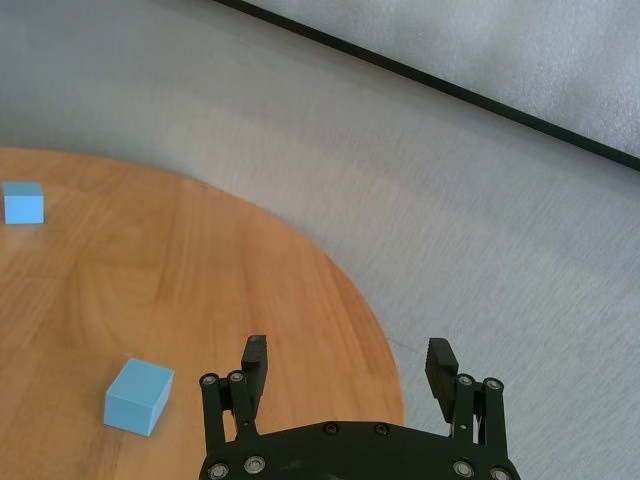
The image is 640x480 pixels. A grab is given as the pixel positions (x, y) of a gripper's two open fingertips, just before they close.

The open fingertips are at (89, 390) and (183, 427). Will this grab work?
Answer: Yes

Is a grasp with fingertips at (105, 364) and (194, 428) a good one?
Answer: Yes

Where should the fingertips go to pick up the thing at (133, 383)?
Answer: [[98, 392], [178, 418]]

